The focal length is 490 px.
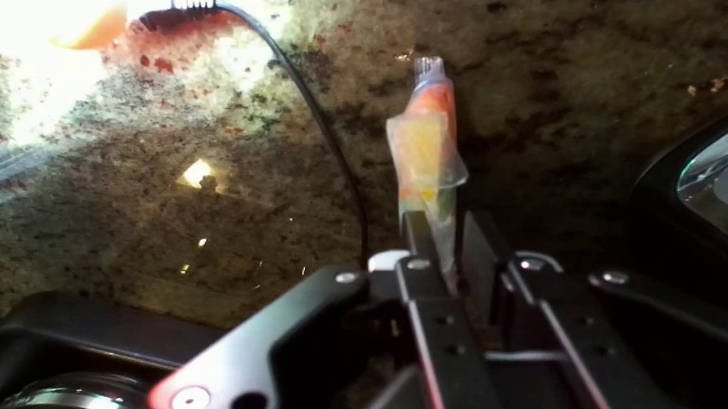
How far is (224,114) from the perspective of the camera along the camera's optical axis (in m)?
0.285

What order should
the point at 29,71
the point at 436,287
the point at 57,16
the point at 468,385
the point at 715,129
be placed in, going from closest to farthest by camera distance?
1. the point at 468,385
2. the point at 436,287
3. the point at 57,16
4. the point at 715,129
5. the point at 29,71

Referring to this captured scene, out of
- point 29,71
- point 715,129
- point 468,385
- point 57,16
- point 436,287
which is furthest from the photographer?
point 29,71

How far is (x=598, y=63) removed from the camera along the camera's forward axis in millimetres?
263

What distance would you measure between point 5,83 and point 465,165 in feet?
0.900

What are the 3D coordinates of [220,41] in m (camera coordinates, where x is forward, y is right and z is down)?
(0.268, -0.079, -0.090)

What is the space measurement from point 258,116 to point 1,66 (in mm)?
152

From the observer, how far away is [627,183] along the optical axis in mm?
289

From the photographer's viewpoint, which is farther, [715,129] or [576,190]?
[576,190]

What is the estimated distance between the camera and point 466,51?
264mm

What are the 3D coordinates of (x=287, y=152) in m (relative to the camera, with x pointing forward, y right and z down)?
(0.293, -0.046, -0.031)

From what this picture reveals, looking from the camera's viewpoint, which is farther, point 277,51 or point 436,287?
point 277,51

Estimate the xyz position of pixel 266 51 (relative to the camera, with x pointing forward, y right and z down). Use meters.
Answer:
(0.269, -0.054, -0.084)

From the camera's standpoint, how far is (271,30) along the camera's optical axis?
10.42 inches

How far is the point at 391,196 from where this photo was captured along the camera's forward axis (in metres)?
0.301

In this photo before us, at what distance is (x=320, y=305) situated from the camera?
110mm

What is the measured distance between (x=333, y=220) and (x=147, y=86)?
13.5cm

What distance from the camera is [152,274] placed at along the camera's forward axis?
1.098 feet

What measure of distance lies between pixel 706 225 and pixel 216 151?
0.827ft

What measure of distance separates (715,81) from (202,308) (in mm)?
338

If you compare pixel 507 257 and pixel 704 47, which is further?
pixel 704 47

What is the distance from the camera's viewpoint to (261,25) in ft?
0.862

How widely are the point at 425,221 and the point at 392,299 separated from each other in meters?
0.046
